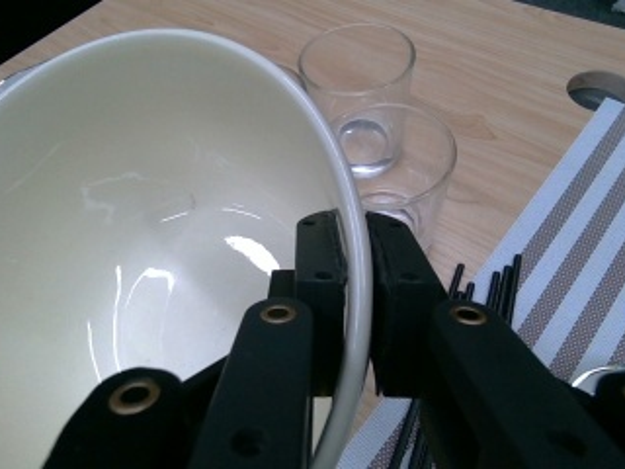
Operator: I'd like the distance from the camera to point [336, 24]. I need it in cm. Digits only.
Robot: 43.4
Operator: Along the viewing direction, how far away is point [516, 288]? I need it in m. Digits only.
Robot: 0.256
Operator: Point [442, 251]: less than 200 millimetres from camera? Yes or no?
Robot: No
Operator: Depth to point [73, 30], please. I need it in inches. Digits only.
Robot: 19.9
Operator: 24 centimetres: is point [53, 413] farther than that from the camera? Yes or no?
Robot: No
